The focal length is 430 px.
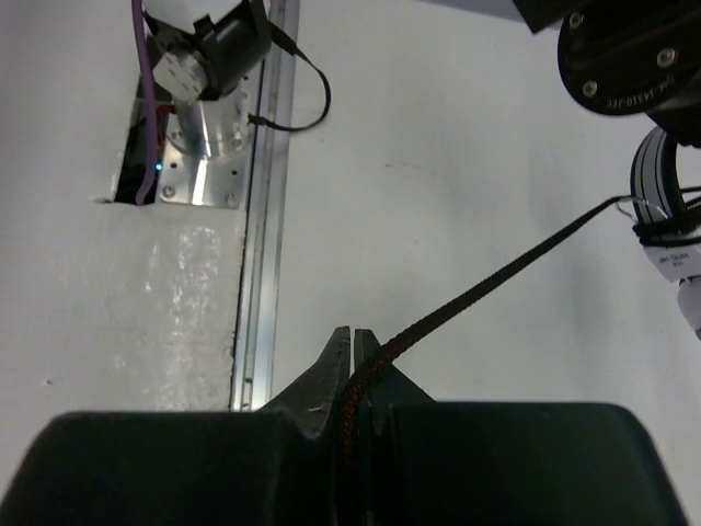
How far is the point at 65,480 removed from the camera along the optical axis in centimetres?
3.1

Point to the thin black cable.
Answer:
(496,277)

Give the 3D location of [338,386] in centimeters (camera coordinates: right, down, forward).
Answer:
(-0.4, 2.6, 9.2)

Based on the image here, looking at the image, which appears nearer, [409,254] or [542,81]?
[409,254]

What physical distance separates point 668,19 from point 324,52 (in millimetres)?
442

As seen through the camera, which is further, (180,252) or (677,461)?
(677,461)

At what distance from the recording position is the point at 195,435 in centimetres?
3.3

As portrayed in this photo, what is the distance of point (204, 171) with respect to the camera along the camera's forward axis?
441 millimetres

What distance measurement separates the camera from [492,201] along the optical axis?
519mm

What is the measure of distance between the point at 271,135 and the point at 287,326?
0.213 metres

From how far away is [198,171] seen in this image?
0.439m

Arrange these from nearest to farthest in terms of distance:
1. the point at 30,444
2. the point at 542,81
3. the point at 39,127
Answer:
the point at 30,444
the point at 39,127
the point at 542,81

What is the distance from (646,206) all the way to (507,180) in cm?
25.6

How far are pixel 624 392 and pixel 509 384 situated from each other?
0.146m

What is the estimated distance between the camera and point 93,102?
44.4 cm

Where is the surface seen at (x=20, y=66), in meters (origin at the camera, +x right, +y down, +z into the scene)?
(-0.345, -0.206, 0.439)

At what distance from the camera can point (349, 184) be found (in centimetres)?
48.4

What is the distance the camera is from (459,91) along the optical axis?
55.5 cm
